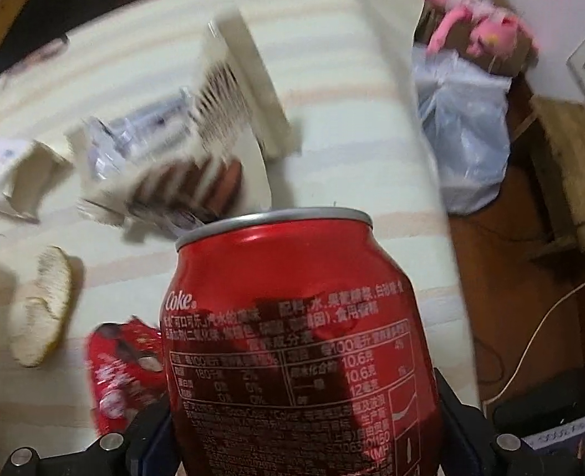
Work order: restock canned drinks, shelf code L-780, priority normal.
Query: Checking: how far is the red can at (x=306, y=405) from my camera right now?
Result: about 2.6 inches
Query: Now find how far the plastic bag at (x=464, y=138) is from the red can at (x=306, y=405).
Result: about 24.5 inches
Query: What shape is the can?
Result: The can is a cylinder with a tapered end.
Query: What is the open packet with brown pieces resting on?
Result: It is resting on the striped tabletop.
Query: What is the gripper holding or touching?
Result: A red Coke can.
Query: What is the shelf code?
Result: L-780
